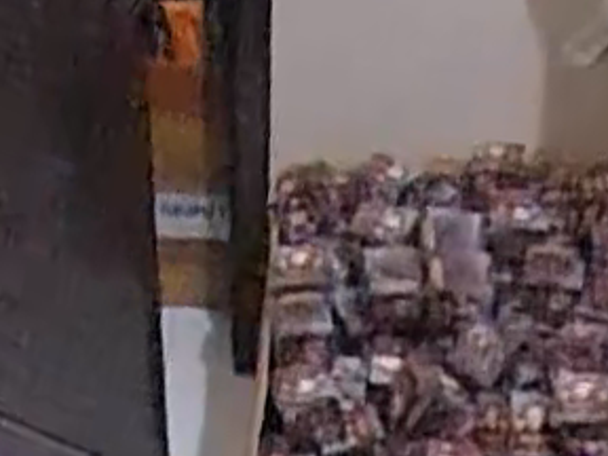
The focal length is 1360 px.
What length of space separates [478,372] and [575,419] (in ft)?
0.384

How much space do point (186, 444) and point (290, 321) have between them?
73.7cm

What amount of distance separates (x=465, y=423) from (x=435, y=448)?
0.130ft

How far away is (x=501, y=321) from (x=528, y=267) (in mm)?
72

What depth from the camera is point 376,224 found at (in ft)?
5.085

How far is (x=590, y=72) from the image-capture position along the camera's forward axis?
1.550 meters

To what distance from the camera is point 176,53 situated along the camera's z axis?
6.130 feet

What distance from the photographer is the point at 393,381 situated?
56.28 inches

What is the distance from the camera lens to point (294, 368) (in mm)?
1384

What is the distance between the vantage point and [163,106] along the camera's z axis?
1958 millimetres

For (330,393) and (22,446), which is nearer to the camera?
(330,393)

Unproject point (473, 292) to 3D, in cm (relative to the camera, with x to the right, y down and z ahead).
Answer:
(18.1, 6.9, 146.3)

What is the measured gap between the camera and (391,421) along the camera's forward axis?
1.411 metres

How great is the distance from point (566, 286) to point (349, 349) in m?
0.240

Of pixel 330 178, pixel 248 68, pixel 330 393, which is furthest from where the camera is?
pixel 248 68

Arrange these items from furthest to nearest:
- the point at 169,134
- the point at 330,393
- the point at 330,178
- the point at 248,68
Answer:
1. the point at 169,134
2. the point at 248,68
3. the point at 330,178
4. the point at 330,393

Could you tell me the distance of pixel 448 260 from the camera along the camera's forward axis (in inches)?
57.92

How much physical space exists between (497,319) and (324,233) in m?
0.252

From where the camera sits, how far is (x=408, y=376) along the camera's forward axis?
4.669 ft

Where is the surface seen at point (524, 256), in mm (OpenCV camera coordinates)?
(242, 32, 1511)

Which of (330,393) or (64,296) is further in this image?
(64,296)

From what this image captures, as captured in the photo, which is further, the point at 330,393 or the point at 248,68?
the point at 248,68

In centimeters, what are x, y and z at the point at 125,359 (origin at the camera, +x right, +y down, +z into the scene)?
(-24.9, 18.4, 187.6)
